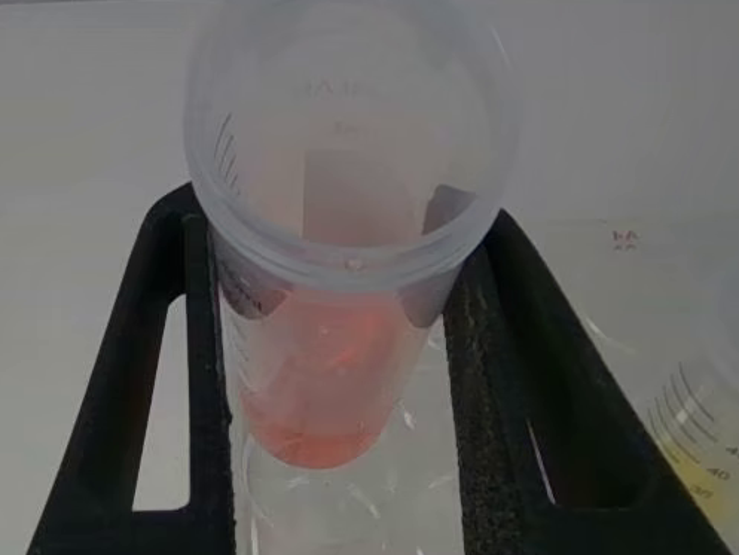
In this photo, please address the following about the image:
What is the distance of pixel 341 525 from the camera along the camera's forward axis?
25.8cm

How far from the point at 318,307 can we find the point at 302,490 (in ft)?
0.541

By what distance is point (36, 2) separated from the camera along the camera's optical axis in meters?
0.374

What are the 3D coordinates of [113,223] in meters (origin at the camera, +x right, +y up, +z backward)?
(-0.086, 0.018, -0.314)

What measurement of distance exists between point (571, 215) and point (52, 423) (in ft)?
0.591

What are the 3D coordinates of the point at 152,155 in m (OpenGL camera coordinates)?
(-0.077, 0.043, -0.332)

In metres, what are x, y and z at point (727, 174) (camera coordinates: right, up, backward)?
(0.122, 0.036, -0.346)

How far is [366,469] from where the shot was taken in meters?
0.266

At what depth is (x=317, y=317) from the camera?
0.357ft

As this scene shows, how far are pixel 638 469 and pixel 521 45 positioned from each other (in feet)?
1.026

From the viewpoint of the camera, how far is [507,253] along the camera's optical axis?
0.369 ft

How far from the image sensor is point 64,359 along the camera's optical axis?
283 millimetres

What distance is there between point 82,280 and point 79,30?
12.1cm

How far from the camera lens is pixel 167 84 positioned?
0.354 m

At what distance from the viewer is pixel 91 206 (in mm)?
317

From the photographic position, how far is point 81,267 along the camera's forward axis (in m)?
0.303
